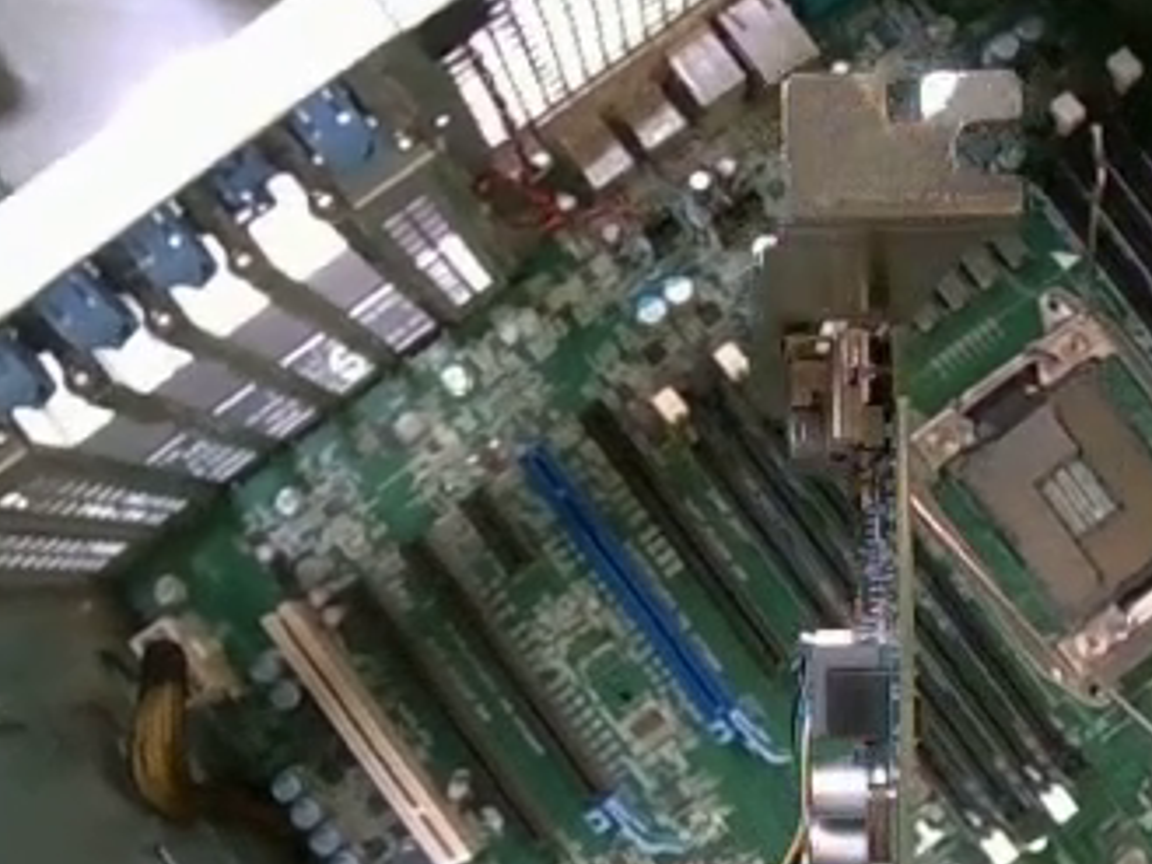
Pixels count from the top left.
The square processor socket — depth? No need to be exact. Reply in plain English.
About 39 centimetres from the camera.
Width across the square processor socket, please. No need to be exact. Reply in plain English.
Roughly 5 centimetres.
